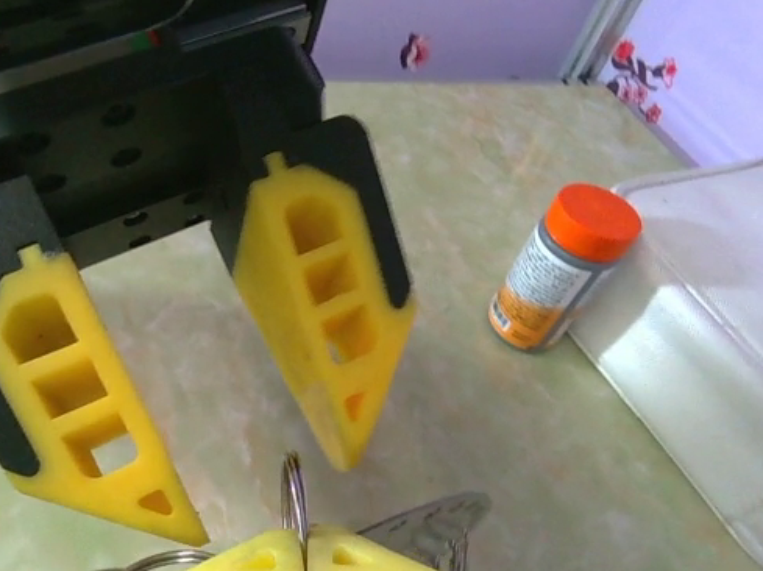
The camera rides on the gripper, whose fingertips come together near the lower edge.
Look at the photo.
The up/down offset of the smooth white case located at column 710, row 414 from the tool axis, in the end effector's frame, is 5 inches down.
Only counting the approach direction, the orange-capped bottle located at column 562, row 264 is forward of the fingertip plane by 11 inches.
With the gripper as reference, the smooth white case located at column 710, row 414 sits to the right.
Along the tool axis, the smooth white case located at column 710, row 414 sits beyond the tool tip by 9 inches.
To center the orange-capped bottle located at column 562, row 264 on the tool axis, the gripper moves 6 inches right and 2 inches down.
